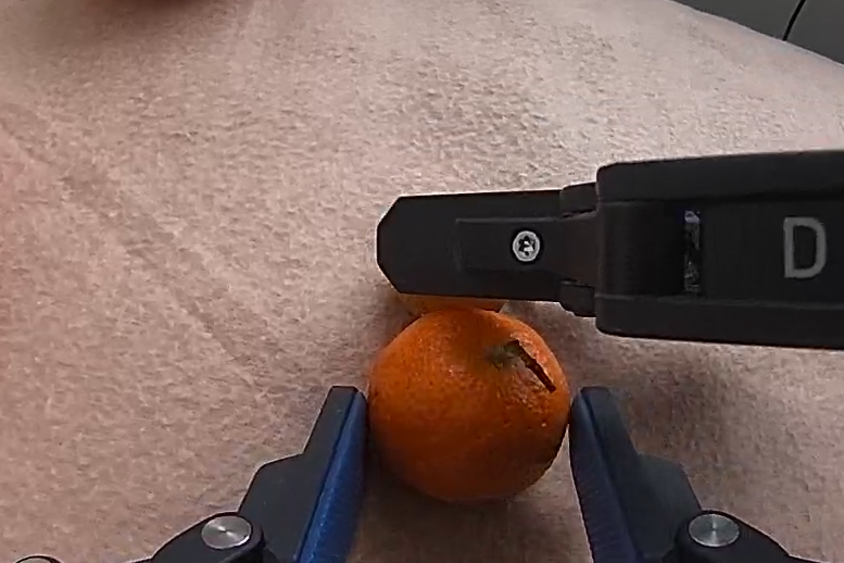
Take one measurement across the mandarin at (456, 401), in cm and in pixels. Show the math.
Actual size: about 3.5 cm
Opposite edges: (366, 396), (569, 408)
Size in pixels = sqrt((569 - 366)^2 + (408 - 396)^2) = 203 px
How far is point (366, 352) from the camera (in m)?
0.133
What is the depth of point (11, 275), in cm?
11.7
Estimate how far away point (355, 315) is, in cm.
13.8
